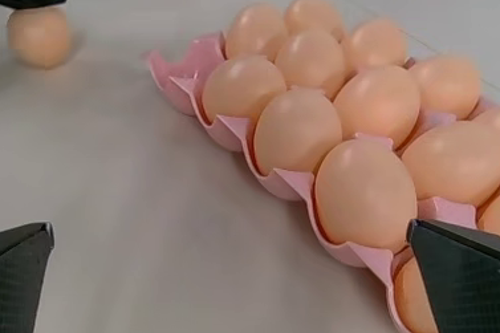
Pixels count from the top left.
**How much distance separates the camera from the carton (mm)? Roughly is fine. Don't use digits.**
Two hundred ninety-one millimetres

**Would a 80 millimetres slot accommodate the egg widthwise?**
Yep

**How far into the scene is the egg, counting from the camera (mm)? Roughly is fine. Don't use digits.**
Three hundred twenty-seven millimetres

